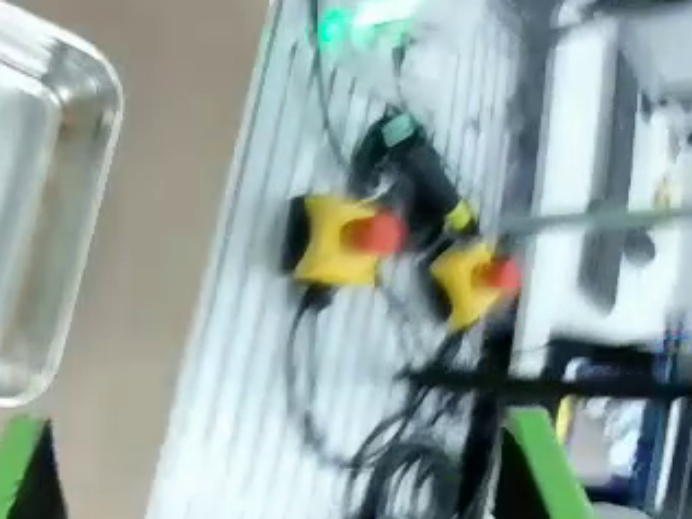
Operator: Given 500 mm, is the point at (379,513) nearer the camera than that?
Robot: no
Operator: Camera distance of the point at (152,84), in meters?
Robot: That's 0.472 m.
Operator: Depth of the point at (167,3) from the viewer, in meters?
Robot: Roughly 0.479 m.
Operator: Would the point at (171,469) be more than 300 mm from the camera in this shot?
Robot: yes
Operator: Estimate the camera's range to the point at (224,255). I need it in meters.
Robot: It's roughly 0.705 m from the lens.
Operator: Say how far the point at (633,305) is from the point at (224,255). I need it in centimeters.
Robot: It's about 85.3 cm.
